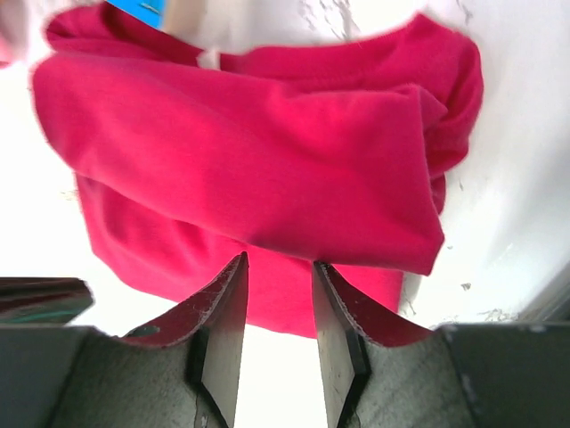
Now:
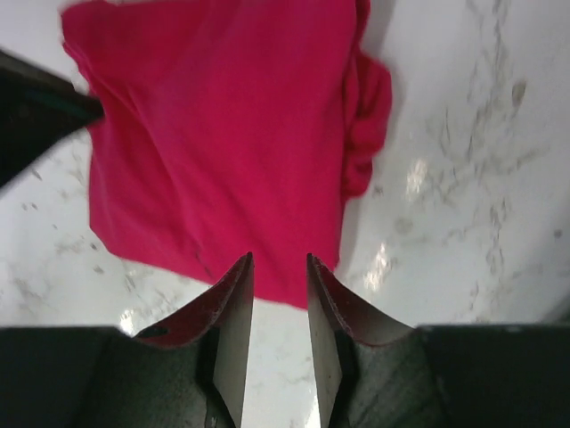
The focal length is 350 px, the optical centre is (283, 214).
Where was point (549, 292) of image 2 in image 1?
hidden
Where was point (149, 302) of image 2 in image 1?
hidden
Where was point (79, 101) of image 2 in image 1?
moved
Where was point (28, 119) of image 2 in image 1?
out of view
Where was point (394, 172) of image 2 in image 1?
hidden
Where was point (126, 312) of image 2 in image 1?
hidden
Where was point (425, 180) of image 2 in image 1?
hidden
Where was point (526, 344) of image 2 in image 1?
on the gripper
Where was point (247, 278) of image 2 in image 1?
on the gripper
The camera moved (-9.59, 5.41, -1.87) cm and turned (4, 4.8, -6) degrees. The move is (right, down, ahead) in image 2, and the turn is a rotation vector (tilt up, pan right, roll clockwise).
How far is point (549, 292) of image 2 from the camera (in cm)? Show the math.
Same point in image 1: hidden, so can't triangulate
Depth by eye: about 24.0 cm
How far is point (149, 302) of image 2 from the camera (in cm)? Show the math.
Same point in image 1: hidden, so can't triangulate
Depth by eye: about 33.7 cm
